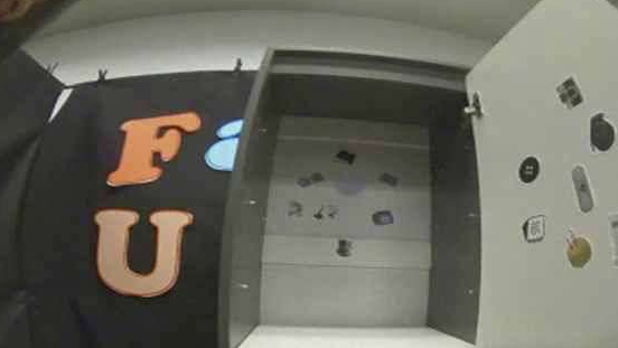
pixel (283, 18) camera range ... 2472 millimeters
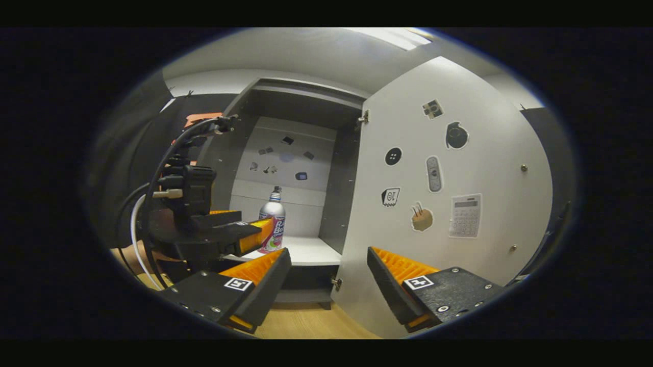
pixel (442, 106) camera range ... 173 millimeters
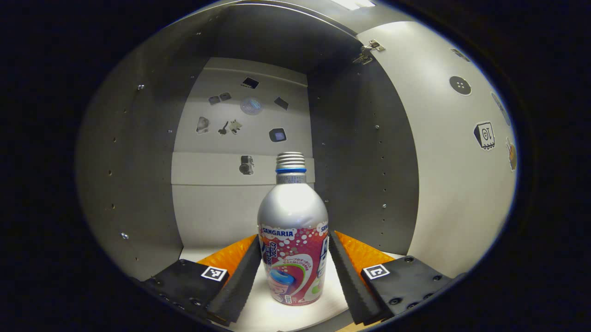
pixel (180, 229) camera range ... 214 millimeters
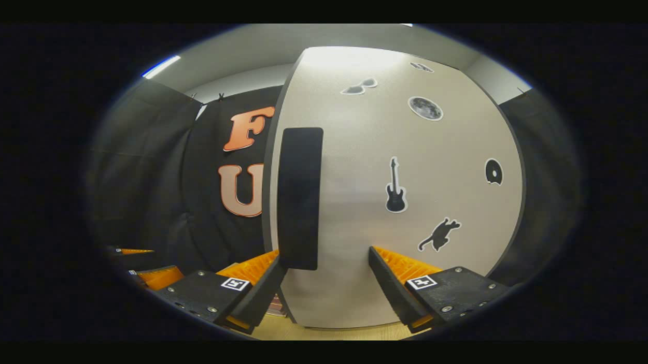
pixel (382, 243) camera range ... 168 millimeters
